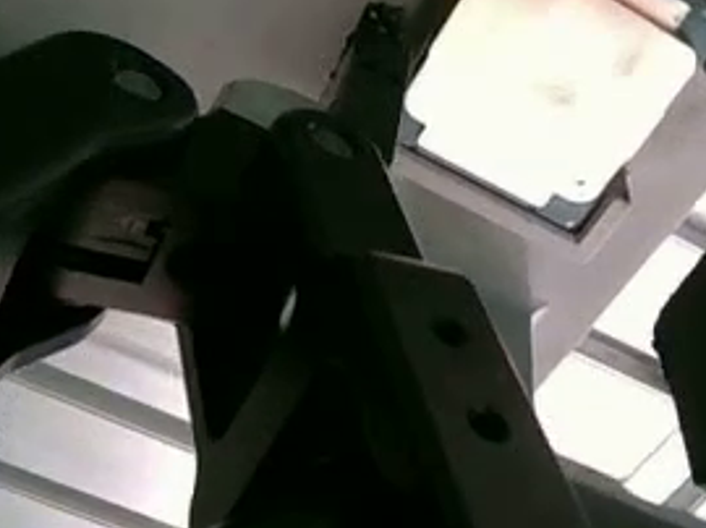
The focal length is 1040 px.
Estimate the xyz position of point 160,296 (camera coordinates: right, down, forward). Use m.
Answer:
(-0.019, 0.003, 0.108)

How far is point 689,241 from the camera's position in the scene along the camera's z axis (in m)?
0.228

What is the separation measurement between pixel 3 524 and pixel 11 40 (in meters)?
0.153

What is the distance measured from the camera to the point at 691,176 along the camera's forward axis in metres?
0.209

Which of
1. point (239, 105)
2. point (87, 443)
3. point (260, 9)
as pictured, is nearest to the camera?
point (239, 105)

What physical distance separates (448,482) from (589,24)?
12.4cm

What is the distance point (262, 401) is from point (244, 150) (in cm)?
2.7

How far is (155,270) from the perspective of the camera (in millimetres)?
107

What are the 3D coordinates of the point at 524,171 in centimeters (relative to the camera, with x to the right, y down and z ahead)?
(3.3, -1.8, 19.7)

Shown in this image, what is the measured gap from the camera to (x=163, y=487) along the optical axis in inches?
11.45

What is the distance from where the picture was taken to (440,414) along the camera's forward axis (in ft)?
0.255

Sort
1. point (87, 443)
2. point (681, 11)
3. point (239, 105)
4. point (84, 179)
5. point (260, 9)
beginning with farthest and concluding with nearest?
point (87, 443), point (260, 9), point (681, 11), point (239, 105), point (84, 179)

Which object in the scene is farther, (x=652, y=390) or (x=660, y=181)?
(x=652, y=390)

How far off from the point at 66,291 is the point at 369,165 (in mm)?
33

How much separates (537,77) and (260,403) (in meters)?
0.103

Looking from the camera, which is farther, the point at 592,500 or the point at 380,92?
the point at 380,92

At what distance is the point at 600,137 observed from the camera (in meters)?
0.189

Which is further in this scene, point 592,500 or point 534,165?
point 534,165

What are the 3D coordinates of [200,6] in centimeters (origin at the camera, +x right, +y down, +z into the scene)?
(-2.9, -4.9, 20.1)

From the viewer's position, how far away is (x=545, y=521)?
72 millimetres

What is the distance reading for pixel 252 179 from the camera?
0.363 ft

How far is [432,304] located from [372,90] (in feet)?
0.161

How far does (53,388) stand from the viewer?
275 mm
